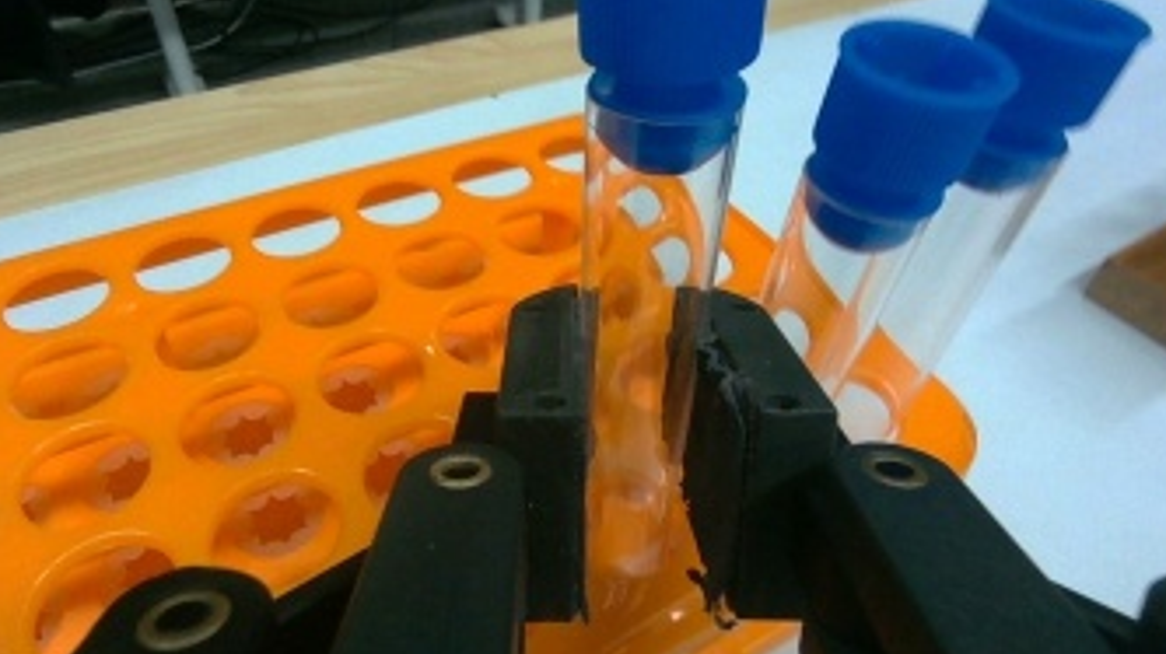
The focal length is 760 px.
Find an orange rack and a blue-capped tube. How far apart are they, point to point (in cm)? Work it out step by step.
Orange rack: at (124, 407), depth ≈ 12.3 cm
Blue-capped tube: at (922, 82), depth ≈ 6.1 cm
Gap in the image plane ≈ 10.5 cm
Depth gap = 12.3 - 6.1 = 6.2 cm
Distance = √(gap in the image plane² + depth gap²) = √(10.5² + 6.2²) = 12.2 cm
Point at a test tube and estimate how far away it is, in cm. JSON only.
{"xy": [1069, 36], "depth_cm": 7.5}
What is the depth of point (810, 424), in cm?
7.2
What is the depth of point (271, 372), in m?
0.129
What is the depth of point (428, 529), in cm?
6.3
